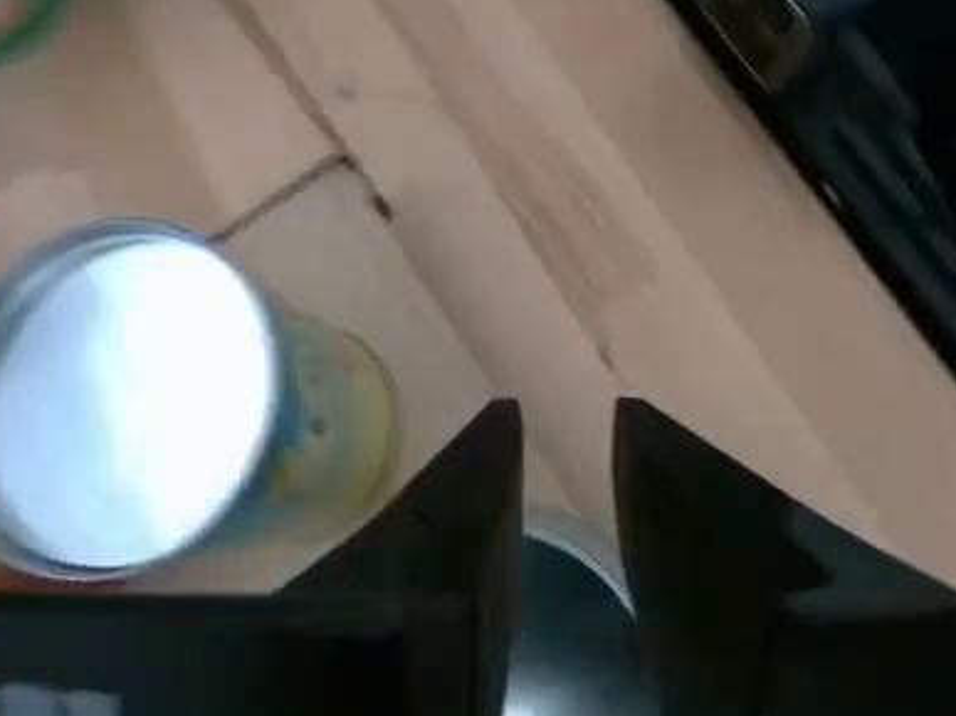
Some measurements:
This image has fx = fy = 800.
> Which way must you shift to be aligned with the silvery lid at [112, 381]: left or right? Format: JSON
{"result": "left"}
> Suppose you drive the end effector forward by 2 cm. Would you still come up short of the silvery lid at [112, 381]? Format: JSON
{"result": true}
